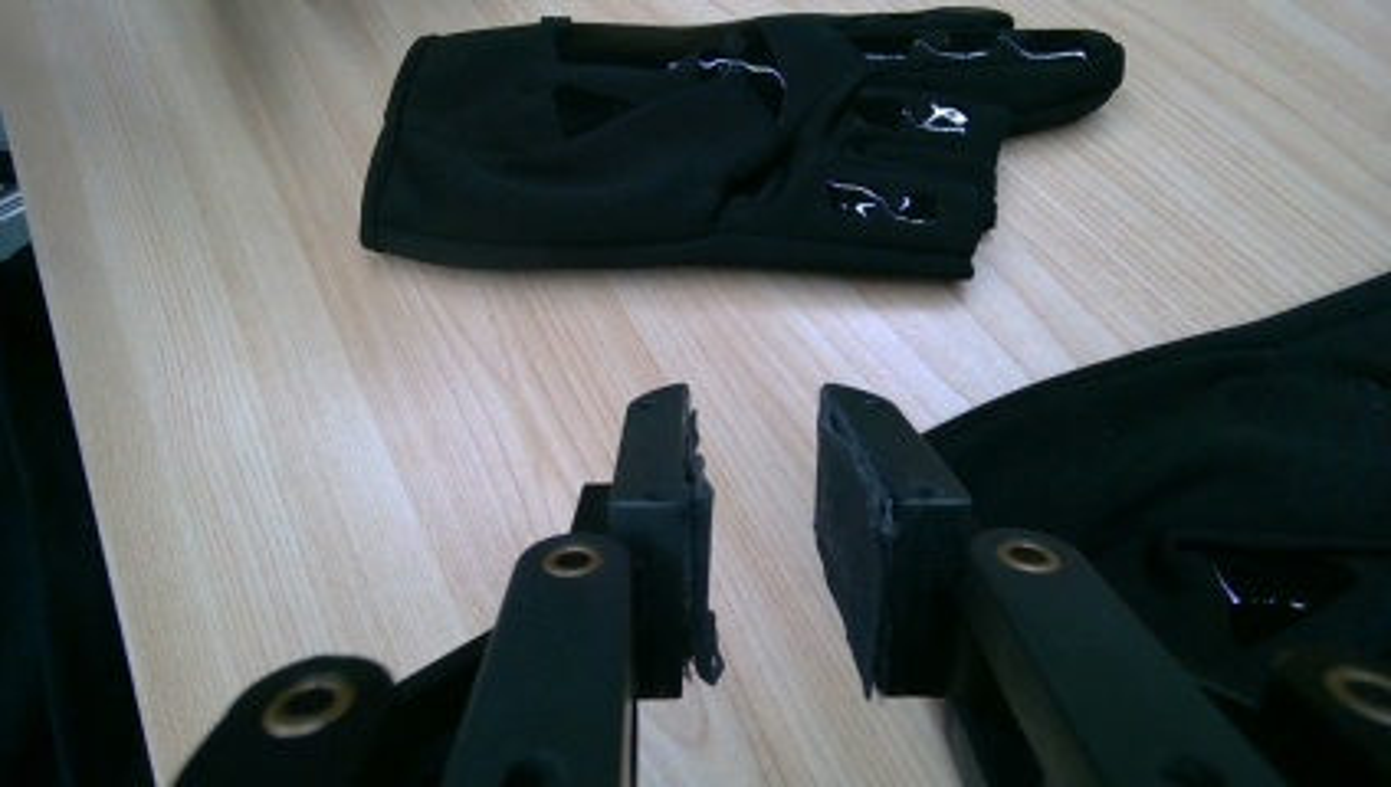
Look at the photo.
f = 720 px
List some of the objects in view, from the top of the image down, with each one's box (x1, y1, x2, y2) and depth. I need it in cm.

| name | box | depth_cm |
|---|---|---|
| black fabric glove | [361, 10, 1125, 279] | 20.2 |
| black fabric glove | [925, 275, 1391, 705] | 15.1 |

